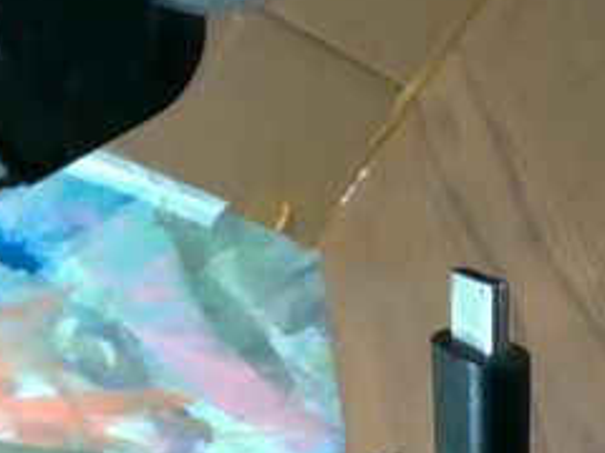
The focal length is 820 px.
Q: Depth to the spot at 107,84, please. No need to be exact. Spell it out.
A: Twenty centimetres.
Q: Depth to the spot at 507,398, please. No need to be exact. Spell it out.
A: Eight centimetres.
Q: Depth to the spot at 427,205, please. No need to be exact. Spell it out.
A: Seventy centimetres.
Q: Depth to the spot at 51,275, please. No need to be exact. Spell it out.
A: Ninety-four centimetres.
